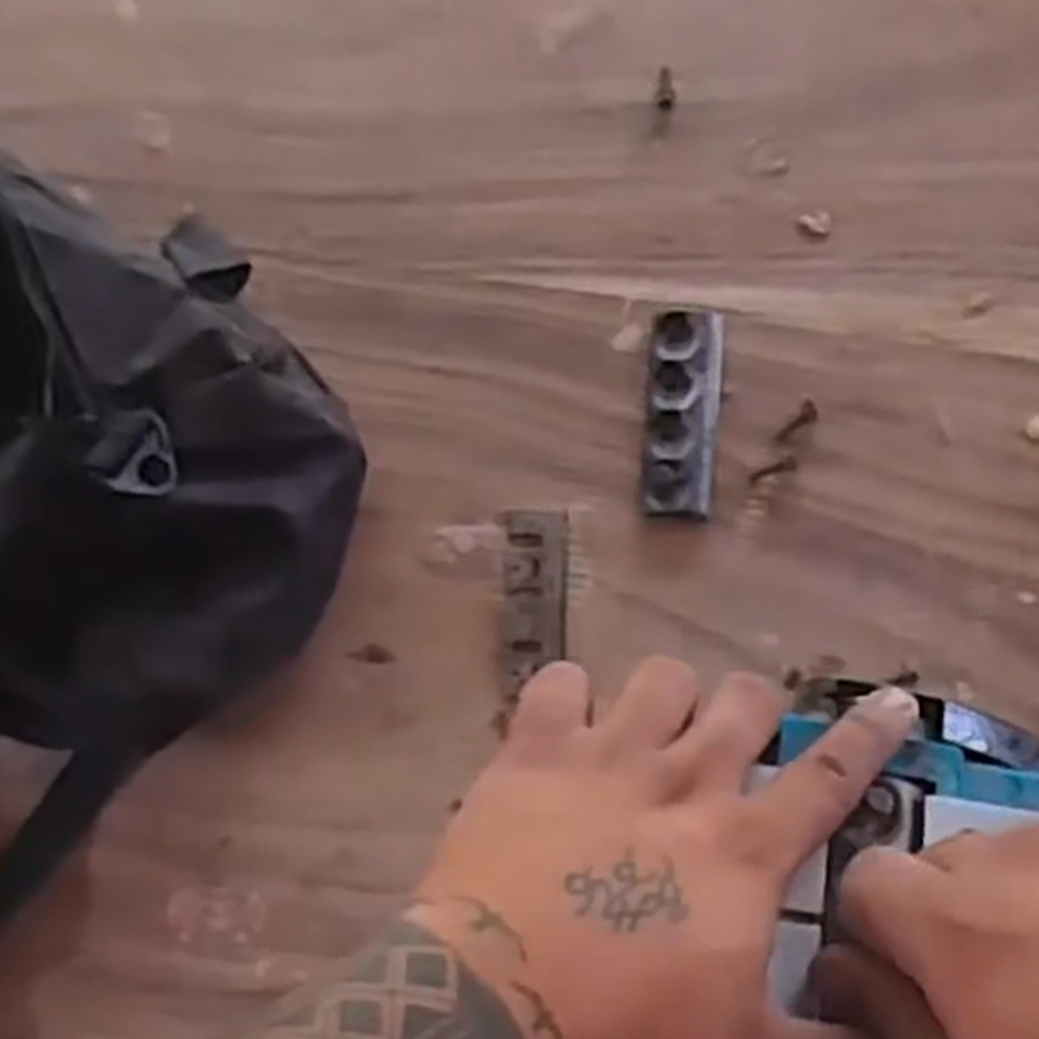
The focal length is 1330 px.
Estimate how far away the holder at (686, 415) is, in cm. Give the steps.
Edge pixels: (690, 309), (673, 520)
Real size ≈ 10.2 cm
Size in pixels = sqrt((690 - 673)^2 + (520 - 309)^2) = 212 px
Distance = focal length * real size / size in pixels = 1330 * 10.2 / 212 = 64.0 cm
